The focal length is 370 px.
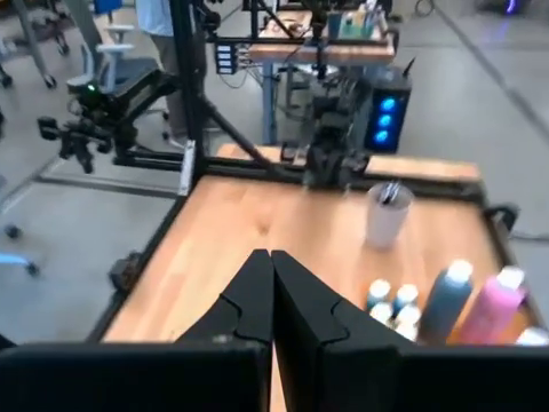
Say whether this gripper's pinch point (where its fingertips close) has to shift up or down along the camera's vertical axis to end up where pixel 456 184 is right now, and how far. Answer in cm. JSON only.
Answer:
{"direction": "up", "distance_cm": 7.3}

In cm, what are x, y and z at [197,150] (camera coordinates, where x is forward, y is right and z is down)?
(100.9, -21.4, -15.3)

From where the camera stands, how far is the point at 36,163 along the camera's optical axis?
2677 mm

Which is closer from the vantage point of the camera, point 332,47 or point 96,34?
point 332,47

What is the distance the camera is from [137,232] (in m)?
2.092

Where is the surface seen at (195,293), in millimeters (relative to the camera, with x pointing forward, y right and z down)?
(726, -159, 173)

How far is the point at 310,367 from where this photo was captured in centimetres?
6.7

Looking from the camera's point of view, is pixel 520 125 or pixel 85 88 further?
pixel 520 125

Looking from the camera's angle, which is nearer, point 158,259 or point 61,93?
point 158,259

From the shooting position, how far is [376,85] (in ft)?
8.280

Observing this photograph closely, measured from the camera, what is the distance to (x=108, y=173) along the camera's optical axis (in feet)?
8.470

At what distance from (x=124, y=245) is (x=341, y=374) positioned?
213.6 cm

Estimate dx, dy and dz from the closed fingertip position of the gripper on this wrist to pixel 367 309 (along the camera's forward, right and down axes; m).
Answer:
(0.540, 0.157, 0.158)

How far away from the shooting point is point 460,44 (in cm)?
490.0

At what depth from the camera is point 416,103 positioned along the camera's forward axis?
355.4 centimetres

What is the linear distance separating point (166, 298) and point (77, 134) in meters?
0.483

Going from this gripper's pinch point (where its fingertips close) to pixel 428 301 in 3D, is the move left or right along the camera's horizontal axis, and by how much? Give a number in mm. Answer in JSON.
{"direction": "right", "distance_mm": 246}

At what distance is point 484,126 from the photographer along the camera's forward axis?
10.427ft

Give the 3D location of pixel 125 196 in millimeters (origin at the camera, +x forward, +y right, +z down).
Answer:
(2360, -983, -64)

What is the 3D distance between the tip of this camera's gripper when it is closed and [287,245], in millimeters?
732

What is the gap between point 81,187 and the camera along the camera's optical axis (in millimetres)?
2436

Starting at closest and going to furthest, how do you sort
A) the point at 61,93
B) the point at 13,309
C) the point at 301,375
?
the point at 301,375, the point at 13,309, the point at 61,93

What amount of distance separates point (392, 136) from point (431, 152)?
0.373 m

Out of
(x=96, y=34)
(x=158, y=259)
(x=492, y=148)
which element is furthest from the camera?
(x=492, y=148)

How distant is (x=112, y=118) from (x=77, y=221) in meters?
1.417

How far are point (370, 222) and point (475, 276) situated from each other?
224mm

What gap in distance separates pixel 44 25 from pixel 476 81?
4788 millimetres
